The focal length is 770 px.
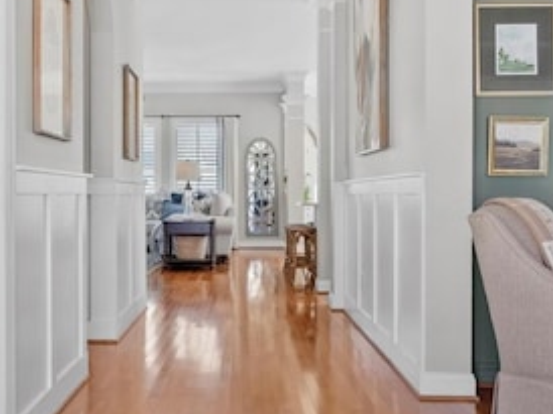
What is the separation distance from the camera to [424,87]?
3.74 meters

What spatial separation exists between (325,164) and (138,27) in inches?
84.0

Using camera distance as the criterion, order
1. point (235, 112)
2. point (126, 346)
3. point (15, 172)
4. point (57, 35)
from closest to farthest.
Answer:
point (15, 172)
point (57, 35)
point (126, 346)
point (235, 112)

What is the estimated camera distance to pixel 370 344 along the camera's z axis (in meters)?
4.98

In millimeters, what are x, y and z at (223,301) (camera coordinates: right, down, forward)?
(-490, 857, 6873)

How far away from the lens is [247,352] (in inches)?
183

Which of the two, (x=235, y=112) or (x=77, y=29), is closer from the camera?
(x=77, y=29)

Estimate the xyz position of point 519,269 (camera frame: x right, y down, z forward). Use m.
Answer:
(0.92, 0.24, 2.98)

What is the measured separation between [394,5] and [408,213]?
4.05 feet

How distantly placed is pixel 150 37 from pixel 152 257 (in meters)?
3.02

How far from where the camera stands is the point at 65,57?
3.54m

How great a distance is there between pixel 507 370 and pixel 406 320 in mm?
1031

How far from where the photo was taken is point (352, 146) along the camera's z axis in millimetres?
6051

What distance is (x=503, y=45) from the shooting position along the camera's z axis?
12.7 feet

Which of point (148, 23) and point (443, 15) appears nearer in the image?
point (443, 15)

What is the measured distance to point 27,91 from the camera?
9.58 feet

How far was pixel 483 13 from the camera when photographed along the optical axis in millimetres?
3861

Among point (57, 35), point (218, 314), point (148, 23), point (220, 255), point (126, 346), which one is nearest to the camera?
point (57, 35)

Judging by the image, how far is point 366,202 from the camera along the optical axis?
5.34 m

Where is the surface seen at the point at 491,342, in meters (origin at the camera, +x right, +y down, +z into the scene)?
(1.08, 0.68, 3.93)

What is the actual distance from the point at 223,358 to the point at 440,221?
5.14ft

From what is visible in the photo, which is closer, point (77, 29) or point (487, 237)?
point (487, 237)

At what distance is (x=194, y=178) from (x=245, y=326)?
7741mm
